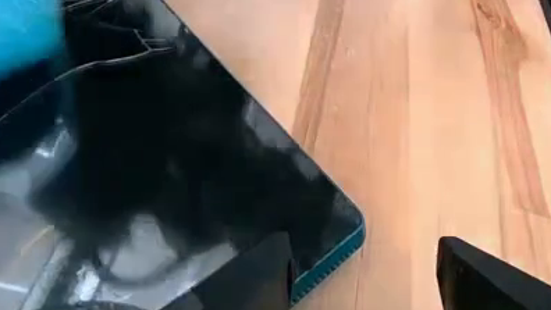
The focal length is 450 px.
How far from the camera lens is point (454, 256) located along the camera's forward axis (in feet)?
0.298

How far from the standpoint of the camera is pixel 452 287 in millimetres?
91

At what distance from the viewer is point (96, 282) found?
0.369 feet

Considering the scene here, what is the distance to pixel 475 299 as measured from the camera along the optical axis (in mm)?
81

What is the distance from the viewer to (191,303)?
0.234 ft

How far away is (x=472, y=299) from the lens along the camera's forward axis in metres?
0.081

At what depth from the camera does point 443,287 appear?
98 millimetres

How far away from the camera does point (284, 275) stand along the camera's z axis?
93 mm
